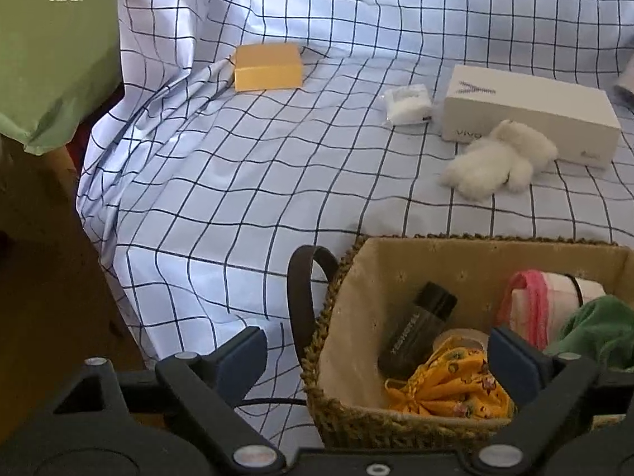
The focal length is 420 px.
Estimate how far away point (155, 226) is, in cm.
32.1
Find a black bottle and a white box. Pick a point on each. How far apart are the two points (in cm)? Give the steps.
Black bottle: at (418, 328), depth ≈ 27.1 cm
White box: at (533, 112), depth ≈ 35.1 cm
Offset across the image ≈ 20.7 cm
Depth offset = 35.1 - 27.1 = 8.0 cm
Distance = √(offset across the image² + depth offset²) = √(20.7² + 8.0²) = 22.2 cm
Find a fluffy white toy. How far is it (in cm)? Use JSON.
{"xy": [496, 160], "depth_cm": 32.6}
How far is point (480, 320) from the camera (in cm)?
29.6
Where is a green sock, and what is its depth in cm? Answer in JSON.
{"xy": [602, 330], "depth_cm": 19.2}
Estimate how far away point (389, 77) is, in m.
0.504
